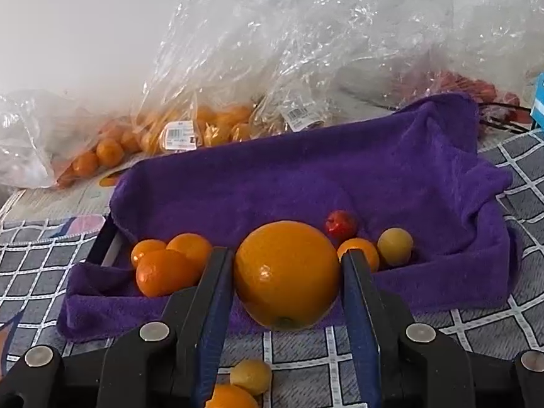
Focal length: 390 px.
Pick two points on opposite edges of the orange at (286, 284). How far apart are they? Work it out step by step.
Physical size: about 3.3 cm
Endpoints: (286, 220), (286, 328)
Size in the image = 328 - 220 = 108 px
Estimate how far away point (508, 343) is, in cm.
19.4
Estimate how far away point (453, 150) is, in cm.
31.6
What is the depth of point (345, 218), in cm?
29.8
